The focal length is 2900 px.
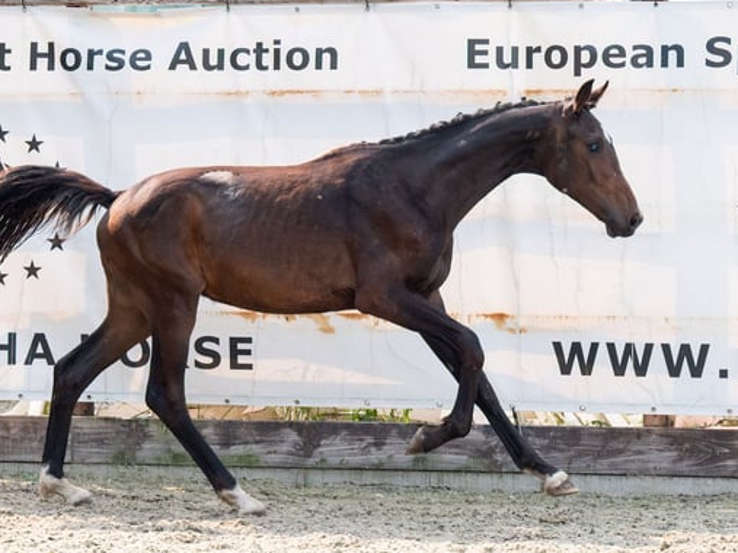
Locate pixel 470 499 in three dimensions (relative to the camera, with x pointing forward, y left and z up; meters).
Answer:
(12.76, -0.45, -0.98)

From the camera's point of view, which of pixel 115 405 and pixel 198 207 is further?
pixel 115 405

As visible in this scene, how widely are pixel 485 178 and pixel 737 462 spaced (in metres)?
1.98

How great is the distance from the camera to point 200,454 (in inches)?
470

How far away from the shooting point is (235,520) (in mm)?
11540

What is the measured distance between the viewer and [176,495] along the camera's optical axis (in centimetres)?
1270

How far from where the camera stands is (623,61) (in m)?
13.2

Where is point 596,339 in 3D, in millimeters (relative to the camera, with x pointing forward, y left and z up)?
(13155, -1027, -286)

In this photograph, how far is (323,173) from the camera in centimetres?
1214

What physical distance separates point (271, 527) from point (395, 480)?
2.07 meters

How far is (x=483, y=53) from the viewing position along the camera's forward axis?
13.3 metres

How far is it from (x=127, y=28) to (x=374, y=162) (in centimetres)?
198

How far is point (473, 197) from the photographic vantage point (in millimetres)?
12029

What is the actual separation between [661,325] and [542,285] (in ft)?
1.87

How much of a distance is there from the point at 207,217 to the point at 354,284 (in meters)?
0.69

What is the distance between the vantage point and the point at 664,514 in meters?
12.1

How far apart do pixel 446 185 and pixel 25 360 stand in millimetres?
2576

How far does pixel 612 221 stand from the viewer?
38.4 feet

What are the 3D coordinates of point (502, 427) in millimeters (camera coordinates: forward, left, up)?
(11847, -546, -614)

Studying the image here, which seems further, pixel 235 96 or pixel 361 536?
pixel 235 96
